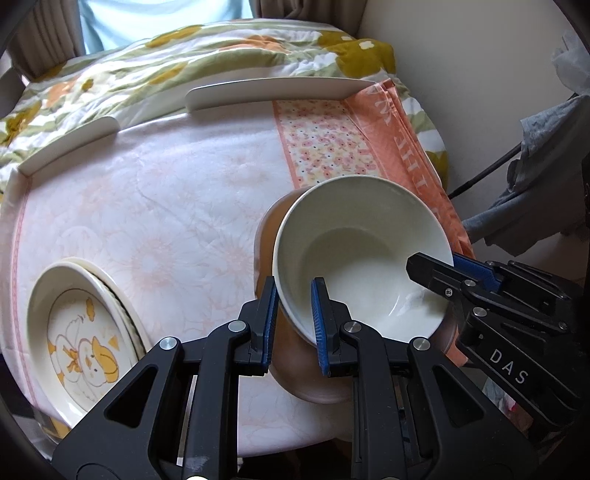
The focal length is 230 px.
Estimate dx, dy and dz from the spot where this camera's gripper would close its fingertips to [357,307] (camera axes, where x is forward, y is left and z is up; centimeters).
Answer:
(2.4, -4.6, -2.5)

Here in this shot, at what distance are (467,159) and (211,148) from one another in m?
0.858

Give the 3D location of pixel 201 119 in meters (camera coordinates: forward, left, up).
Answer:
(0.260, 0.124, 0.142)

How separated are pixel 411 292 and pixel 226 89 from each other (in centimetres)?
30.6

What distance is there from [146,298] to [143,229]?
0.250 ft

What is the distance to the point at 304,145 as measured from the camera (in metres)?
0.274

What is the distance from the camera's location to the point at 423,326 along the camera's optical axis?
12.2 centimetres

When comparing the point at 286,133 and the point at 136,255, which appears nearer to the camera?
the point at 136,255

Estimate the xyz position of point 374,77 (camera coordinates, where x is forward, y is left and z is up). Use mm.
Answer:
(596, -260, 487)

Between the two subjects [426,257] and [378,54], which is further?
[378,54]

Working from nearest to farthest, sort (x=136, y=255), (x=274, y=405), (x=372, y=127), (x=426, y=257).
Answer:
(x=426, y=257)
(x=274, y=405)
(x=136, y=255)
(x=372, y=127)

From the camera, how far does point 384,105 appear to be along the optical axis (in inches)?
10.53

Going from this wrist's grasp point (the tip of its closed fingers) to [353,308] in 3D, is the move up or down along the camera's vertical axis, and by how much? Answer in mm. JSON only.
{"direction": "down", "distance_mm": 25}

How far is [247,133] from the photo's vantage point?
267 mm

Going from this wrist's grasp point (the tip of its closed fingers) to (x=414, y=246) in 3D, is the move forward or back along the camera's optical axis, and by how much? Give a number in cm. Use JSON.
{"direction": "forward", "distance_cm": 2.2}

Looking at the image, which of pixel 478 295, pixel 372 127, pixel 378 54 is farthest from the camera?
pixel 378 54

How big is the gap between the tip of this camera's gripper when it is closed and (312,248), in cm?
3.4

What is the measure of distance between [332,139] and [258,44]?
728 millimetres

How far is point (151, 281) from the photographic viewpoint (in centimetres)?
19.3

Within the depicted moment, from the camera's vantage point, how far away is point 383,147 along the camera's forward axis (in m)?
0.275

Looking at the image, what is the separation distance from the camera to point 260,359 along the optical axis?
0.067 m

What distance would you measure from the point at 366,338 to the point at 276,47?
0.955 meters

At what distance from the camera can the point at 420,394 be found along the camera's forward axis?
0.047 metres

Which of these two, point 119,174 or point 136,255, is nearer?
point 136,255

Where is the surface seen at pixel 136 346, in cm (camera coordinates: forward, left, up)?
(12.4, 12.0, -9.2)

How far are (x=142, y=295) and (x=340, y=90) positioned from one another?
14.68 inches

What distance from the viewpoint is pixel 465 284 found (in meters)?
0.096
